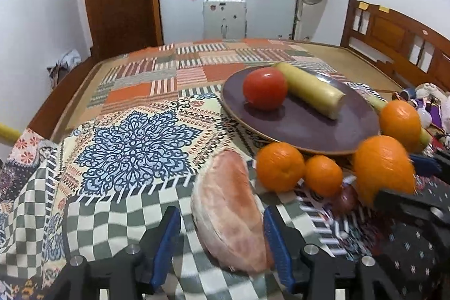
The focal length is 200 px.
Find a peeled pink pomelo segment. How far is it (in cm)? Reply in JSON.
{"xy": [230, 210], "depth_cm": 12.1}
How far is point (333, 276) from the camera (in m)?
0.06
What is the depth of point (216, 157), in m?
0.16
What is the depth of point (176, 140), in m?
0.20
